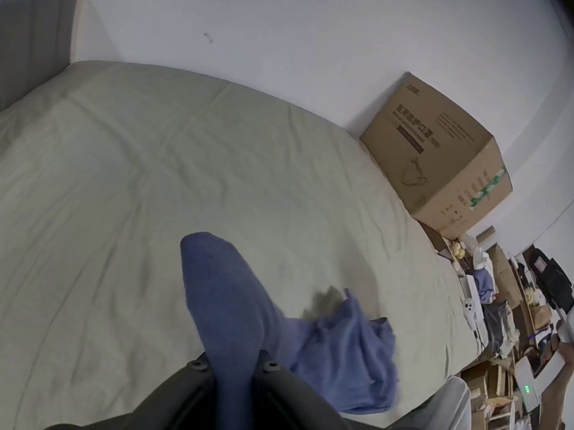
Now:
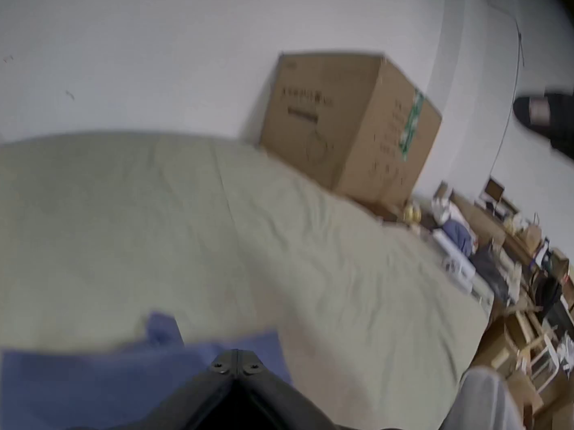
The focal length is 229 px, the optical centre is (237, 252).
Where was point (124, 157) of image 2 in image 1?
[275, 131]
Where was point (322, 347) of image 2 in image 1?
[397, 326]
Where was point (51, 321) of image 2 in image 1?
[287, 281]
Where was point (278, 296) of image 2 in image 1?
[384, 291]
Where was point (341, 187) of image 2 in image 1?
[419, 213]
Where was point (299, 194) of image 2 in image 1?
[393, 212]
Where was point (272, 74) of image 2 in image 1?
[392, 84]
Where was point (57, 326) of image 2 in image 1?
[292, 285]
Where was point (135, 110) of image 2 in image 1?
[268, 73]
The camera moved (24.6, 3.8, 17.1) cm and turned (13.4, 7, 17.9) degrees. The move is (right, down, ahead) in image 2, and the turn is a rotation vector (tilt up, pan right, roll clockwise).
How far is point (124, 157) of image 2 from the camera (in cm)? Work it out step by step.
Match in image 1: (275, 131)
Lens distortion: too large to triangulate
Depth by eye ≈ 54.0 cm
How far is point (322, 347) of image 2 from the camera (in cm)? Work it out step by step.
Match in image 1: (397, 326)
Lens distortion: too large to triangulate
Depth by eye ≈ 23.6 cm
